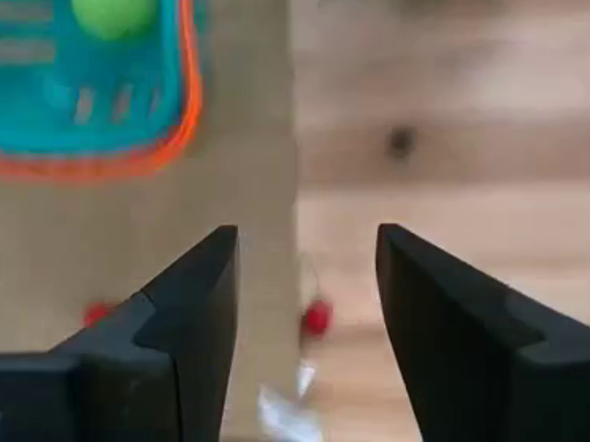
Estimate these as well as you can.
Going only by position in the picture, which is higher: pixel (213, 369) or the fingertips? In the picture, the fingertips appear higher than pixel (213, 369).
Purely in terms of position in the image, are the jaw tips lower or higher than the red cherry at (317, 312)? In the image, the jaw tips appear higher than the red cherry at (317, 312).
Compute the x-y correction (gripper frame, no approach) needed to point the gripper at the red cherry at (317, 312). Go 2.2 cm right and 15.9 cm down.
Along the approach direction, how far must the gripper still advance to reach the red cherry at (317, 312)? 18.6 cm in the pointing direction.
